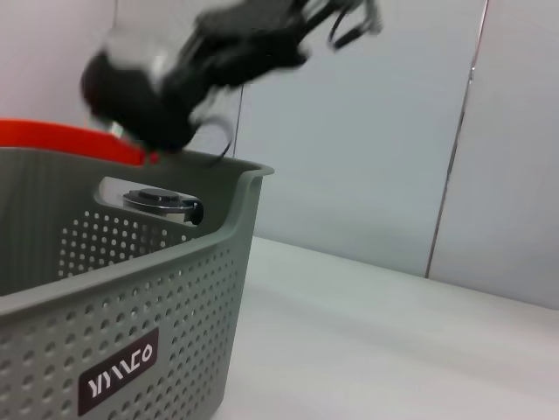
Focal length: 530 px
Based on this photo, what's the distance between pixel (x=493, y=110) and pixel (x=374, y=58)? Use inches. Just the number.

8.0

Is pixel (x=463, y=402) in front of pixel (x=133, y=195), as seen from the camera?

Yes.

Which of the two, pixel (x=374, y=58) or pixel (x=554, y=332), is further from the camera?

pixel (x=374, y=58)

